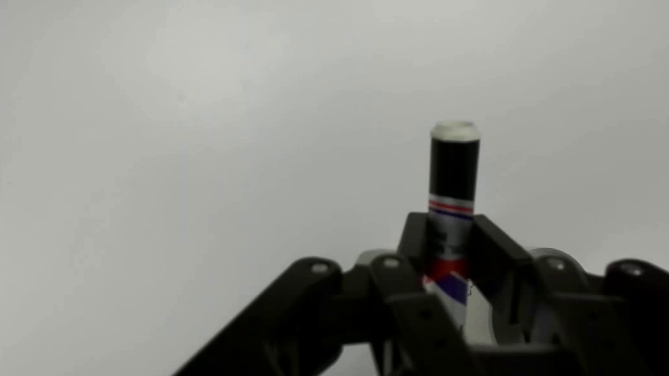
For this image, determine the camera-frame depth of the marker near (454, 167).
It's about 15.0 cm away.
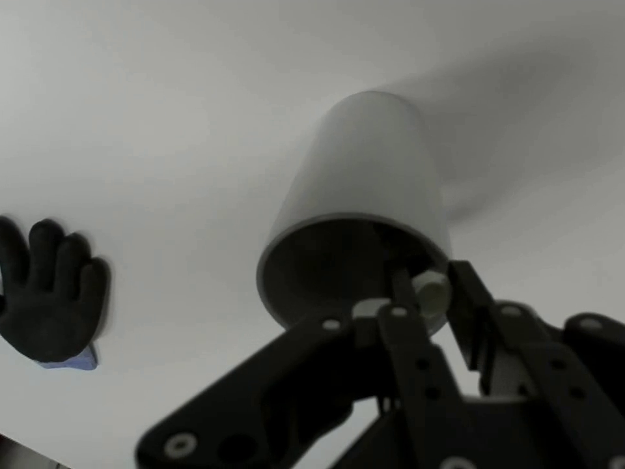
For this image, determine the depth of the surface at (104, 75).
It's about 29.6 cm away.
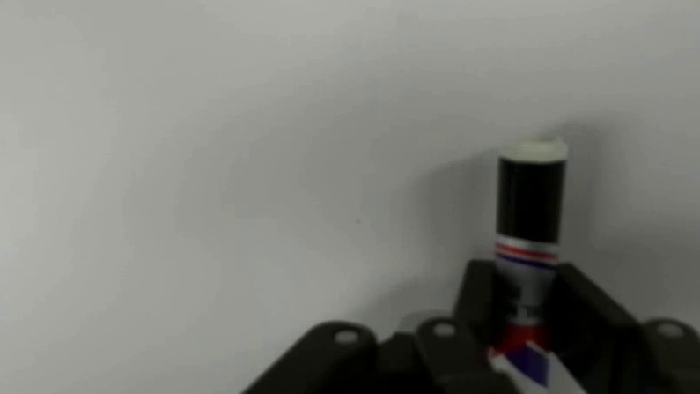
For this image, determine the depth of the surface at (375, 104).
It's about 17.2 cm away.
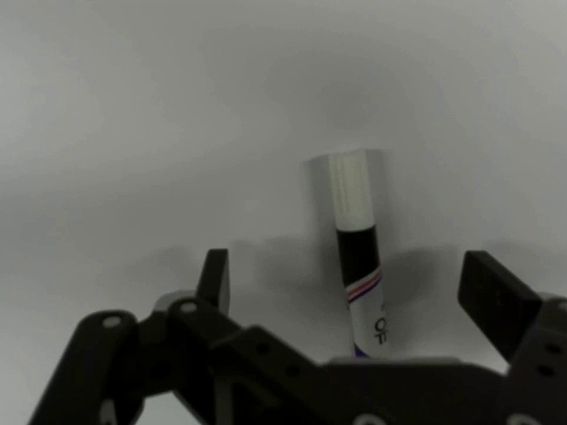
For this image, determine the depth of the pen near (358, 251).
It's about 16.5 cm away.
